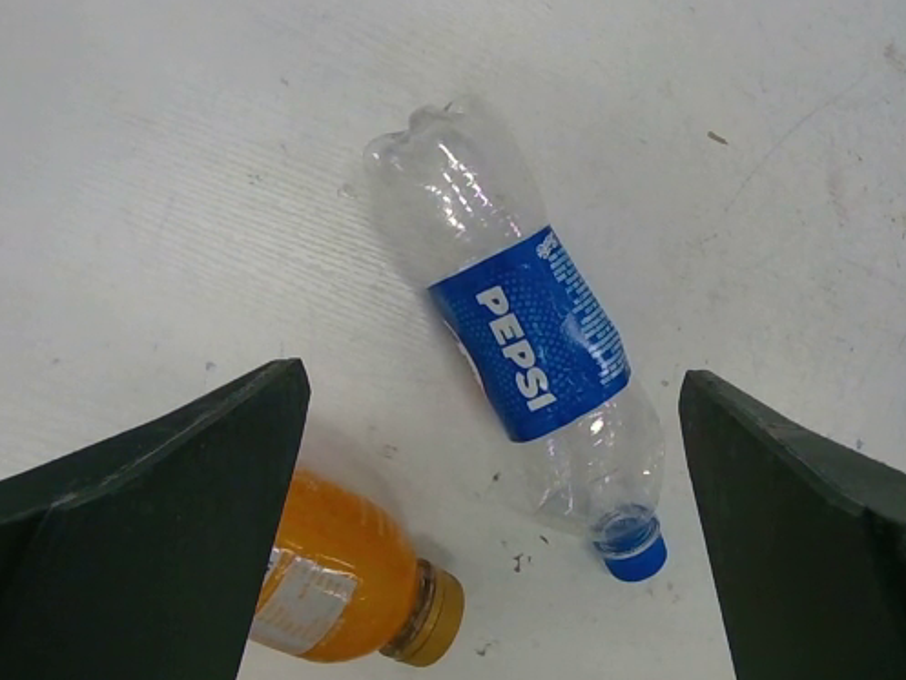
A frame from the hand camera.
sideways alignment to the stubby orange bottle seen at (345, 593) - left 5.6 cm
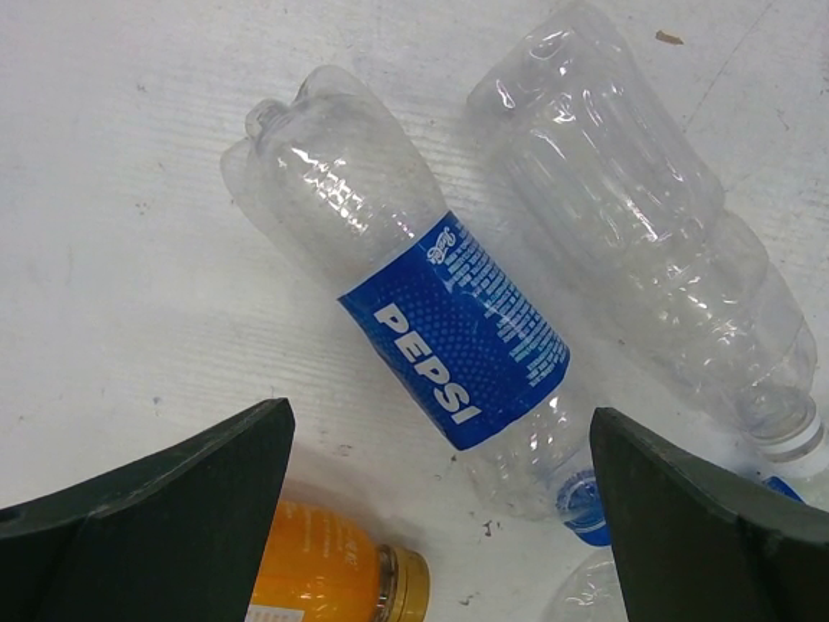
sideways alignment to the stubby orange bottle seen at (318, 591) - left 4.9 cm
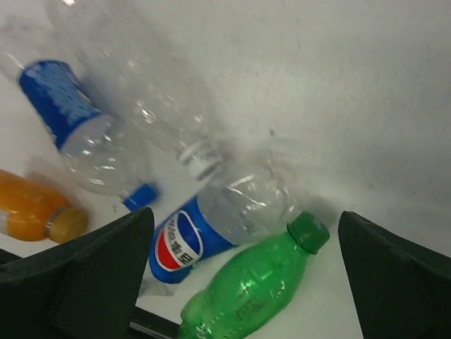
sideways alignment to the green bottle seen at (254, 295) - right 0.5 cm
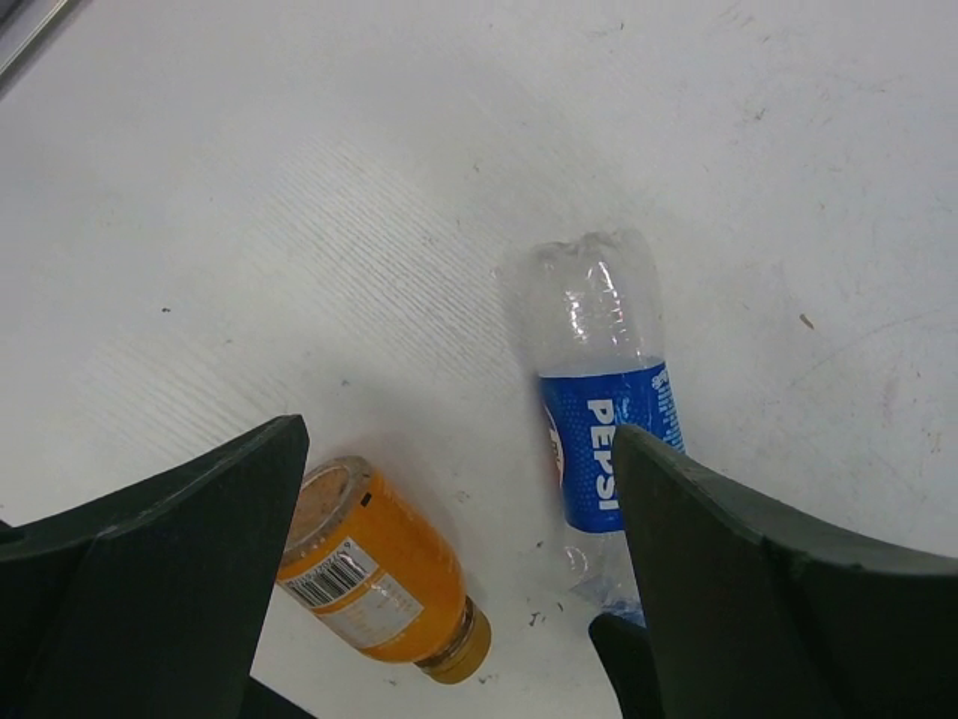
sideways alignment to the orange bottle seen at (376, 575) - left 3.6 cm
